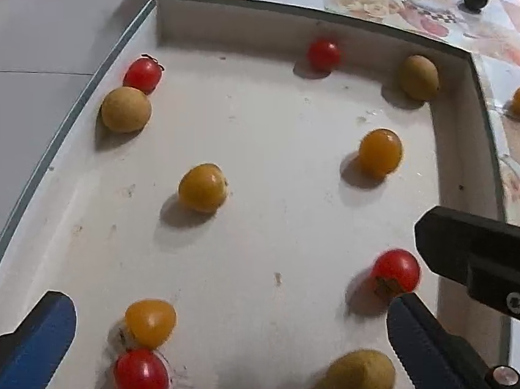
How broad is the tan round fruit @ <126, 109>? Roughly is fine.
~1 inch
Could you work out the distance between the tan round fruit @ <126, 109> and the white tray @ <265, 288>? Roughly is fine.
~4 inches
